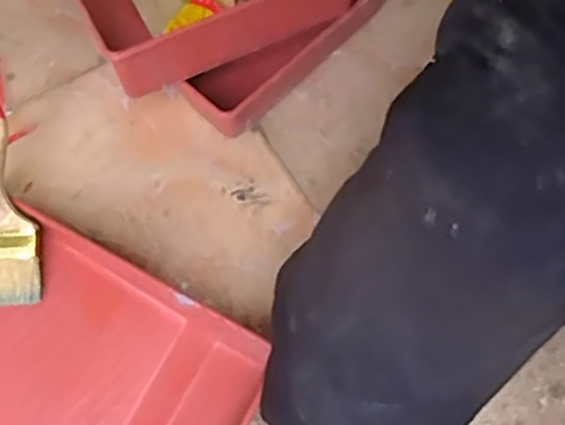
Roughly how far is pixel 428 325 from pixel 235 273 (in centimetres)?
31.2

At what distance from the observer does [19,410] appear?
2.153ft

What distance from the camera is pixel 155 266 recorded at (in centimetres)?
73.0

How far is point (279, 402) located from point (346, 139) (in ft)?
1.194

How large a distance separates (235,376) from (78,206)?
0.823 feet

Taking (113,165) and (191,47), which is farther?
(113,165)

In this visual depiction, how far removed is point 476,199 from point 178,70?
0.345m

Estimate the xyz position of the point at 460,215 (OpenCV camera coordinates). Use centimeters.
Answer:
(11.1, 0.1, 44.8)

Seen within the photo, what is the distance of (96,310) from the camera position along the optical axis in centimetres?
68.5

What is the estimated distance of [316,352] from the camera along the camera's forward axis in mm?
450

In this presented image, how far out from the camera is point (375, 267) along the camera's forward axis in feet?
1.478

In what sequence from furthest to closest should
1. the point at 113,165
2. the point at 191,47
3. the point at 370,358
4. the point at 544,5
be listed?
the point at 113,165, the point at 191,47, the point at 544,5, the point at 370,358

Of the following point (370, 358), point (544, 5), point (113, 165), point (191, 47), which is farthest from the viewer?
point (113, 165)

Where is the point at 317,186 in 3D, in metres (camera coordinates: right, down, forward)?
(0.037, -0.030, 0.751)

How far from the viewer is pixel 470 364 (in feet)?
1.490

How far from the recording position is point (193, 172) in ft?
2.500

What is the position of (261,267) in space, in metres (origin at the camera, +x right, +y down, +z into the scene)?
(-0.022, 0.055, 0.721)

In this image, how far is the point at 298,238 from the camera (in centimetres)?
72.6

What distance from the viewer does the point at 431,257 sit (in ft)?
1.460

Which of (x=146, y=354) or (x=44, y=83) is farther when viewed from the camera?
(x=44, y=83)

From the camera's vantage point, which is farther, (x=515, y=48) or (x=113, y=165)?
(x=113, y=165)

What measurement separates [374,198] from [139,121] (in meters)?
0.407

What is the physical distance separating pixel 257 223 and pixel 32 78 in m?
0.333
